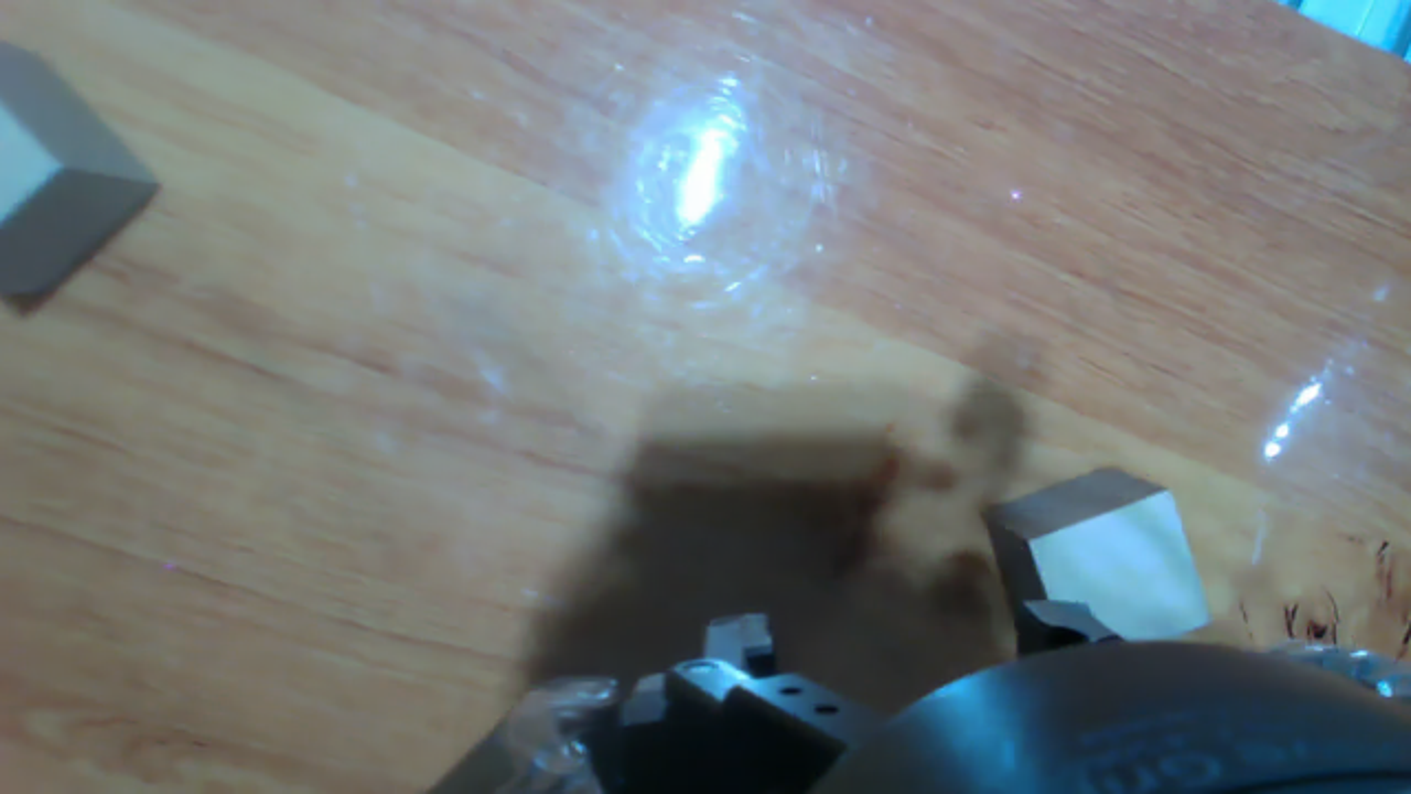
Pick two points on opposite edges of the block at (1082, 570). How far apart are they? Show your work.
Actual size ~ 6.2 cm
Opposite edges: (1010, 595), (1184, 537)
Apparent size = sqrt((1184 - 1010)**2 + (595 - 537)**2) = 183 px
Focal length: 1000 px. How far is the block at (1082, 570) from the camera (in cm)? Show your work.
Depth = focal length * actual size / apparent size = 1000 * 6.2 / 183 = 33.9 cm
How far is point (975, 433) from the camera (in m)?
0.374
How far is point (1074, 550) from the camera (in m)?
0.329
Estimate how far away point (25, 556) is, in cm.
36.1
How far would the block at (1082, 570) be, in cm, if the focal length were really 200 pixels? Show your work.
Depth = focal length * actual size / apparent size = 200 * 6.2 / 183 = 6.8 cm
